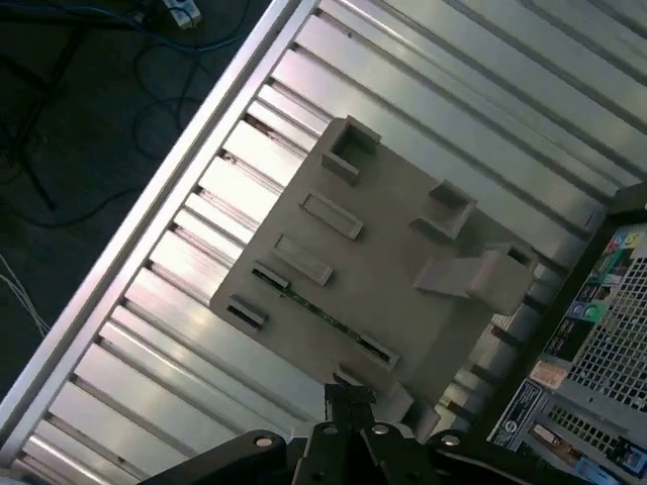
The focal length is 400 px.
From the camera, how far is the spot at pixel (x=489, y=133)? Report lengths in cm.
37 centimeters
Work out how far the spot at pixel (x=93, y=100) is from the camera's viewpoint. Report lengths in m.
1.16 meters
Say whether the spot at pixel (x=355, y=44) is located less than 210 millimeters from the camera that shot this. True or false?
False
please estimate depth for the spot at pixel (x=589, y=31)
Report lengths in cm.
37 centimeters
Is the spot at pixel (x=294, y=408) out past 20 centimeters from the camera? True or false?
True
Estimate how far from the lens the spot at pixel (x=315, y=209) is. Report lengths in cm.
34 centimeters
